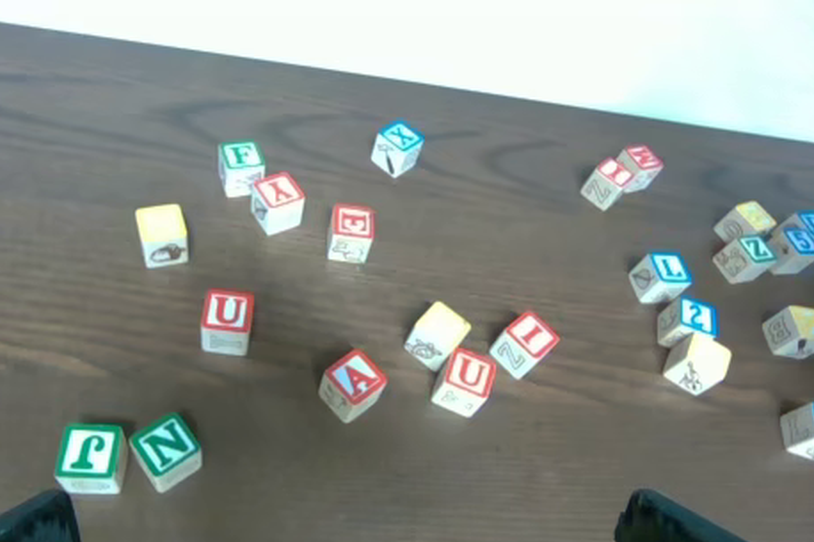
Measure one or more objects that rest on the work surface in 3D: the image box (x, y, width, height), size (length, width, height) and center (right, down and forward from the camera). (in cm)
wooden picture block: [320, 350, 67, 73], [3.3, 3.3, 3.1], [-3.5, 7.7, 36.8] cm
wooden picture block: [201, 290, 53, 65], [3.3, 3.1, 3.1], [-11.8, 3.5, 37.1] cm
wooden picture block: [432, 348, 66, 70], [3.4, 3.3, 3.2], [3.7, 7.7, 39.3] cm
wooden picture block: [405, 302, 66, 69], [3.1, 3.0, 3.2], [1.9, 4.8, 40.9] cm
wooden picture block: [135, 204, 53, 64], [3.1, 3.0, 3.2], [-17.2, -2.4, 39.7] cm
wooden picture block: [663, 332, 69, 64], [3.4, 2.9, 3.3], [21.6, 7.3, 45.8] cm
wooden picture block: [251, 172, 55, 64], [3.4, 3.2, 3.2], [-10.1, -4.9, 44.2] cm
wooden picture block: [327, 203, 48, 60], [3.2, 3.1, 3.1], [-4.5, -2.7, 44.4] cm
wooden picture block: [219, 140, 46, 57], [3.1, 2.9, 3.1], [-13.1, -7.8, 45.3] cm

